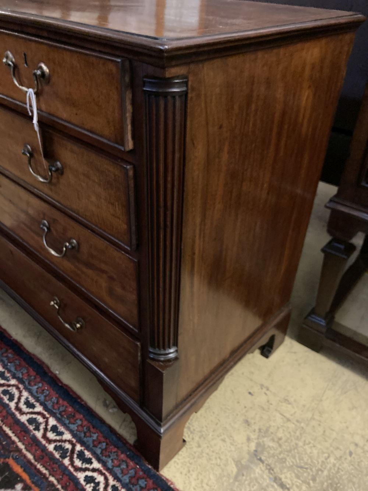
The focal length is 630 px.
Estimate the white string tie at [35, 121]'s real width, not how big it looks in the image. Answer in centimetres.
1.2 centimetres
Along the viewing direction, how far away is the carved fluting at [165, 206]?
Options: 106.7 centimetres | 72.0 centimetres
106.7 centimetres
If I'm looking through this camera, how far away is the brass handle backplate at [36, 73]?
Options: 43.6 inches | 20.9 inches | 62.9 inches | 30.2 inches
43.6 inches
